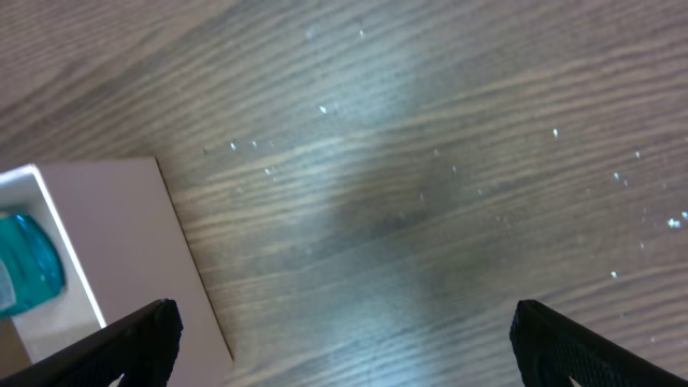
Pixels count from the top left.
What's the distance between the spot at (552, 68) and the spot at (130, 97), in mm? Digits only. Answer: 317
what depth is the spot at (114, 29) at
Use mm. Digits only. Answer: 267
Along the viewing direction, how far away is the spot at (83, 232), in mm? Digits only. Answer: 190
Distance from the spot at (260, 36) to the spot at (540, 223), in mm? Digits only. Answer: 251
Between the spot at (83, 232) and the spot at (114, 29), how far is it, in mm? Digits only. Answer: 170
How far is the spot at (430, 180) from me, looking through this camera, in mm? Digits only. Answer: 263
Does the spot at (540, 223) sit beyond the 400 millimetres mark from the camera? Return a boolean. Answer: False
